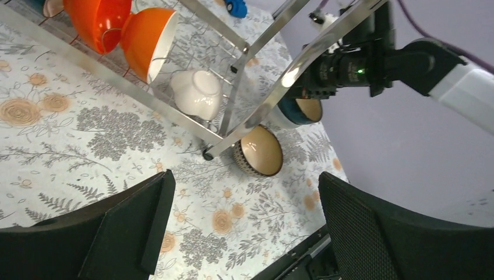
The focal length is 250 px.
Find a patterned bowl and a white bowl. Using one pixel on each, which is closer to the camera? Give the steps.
Patterned bowl: at (258, 153), depth ≈ 52.1 cm
White bowl: at (194, 84), depth ≈ 40.4 cm
Compare the depths: 40.4 < 52.1
Closer to the camera: white bowl
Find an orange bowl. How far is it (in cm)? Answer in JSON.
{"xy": [150, 27], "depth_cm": 32.8}
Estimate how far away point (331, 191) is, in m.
0.125
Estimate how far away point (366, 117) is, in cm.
78.3
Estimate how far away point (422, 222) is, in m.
0.070
